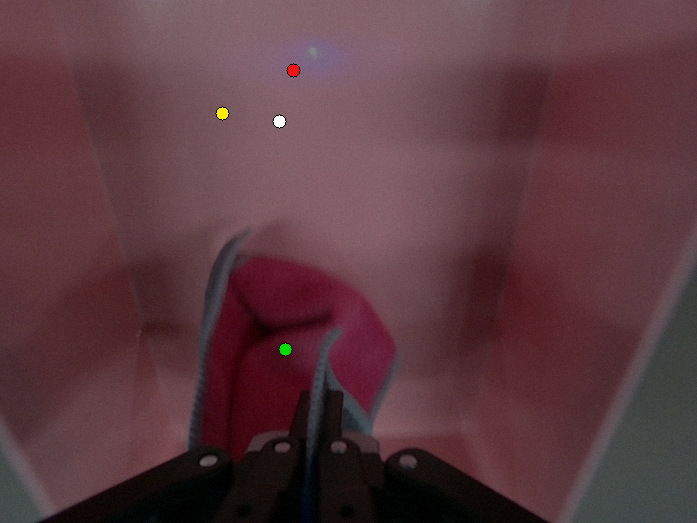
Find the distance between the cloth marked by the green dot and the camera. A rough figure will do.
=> About 19 cm
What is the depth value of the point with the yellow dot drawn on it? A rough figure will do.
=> About 20 cm
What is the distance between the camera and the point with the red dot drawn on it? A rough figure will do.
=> About 19 cm
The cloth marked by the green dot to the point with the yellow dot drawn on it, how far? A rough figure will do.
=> About 12 cm
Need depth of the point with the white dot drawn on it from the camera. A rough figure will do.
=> About 20 cm
